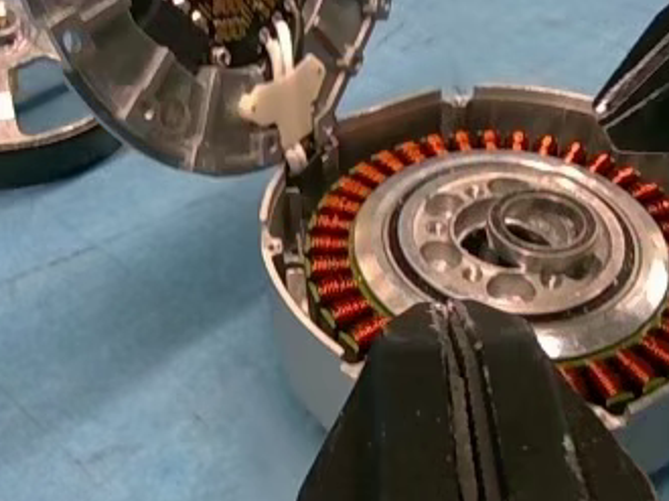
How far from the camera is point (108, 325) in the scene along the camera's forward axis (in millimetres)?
177

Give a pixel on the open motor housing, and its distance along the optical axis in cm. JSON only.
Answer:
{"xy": [524, 264], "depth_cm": 14.7}

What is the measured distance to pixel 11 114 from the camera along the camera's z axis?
210mm

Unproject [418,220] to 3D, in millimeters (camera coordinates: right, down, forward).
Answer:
(17, -6, 158)

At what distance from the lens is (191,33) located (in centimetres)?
14.4

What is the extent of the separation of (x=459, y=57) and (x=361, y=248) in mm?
139

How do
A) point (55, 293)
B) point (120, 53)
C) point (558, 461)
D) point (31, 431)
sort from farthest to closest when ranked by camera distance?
point (55, 293) → point (31, 431) → point (120, 53) → point (558, 461)

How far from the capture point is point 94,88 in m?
0.12

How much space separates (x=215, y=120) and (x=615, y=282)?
0.261 ft

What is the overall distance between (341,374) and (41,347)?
0.252 feet

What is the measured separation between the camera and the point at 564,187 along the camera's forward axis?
165mm

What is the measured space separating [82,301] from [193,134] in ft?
0.20

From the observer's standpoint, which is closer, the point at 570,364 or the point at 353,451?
the point at 353,451

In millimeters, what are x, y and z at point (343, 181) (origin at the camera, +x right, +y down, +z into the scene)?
(2, -15, 172)

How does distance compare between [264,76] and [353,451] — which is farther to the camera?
[264,76]

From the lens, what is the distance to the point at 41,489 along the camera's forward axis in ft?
0.49

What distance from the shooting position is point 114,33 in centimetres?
12.7

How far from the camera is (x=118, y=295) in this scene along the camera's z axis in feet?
0.61
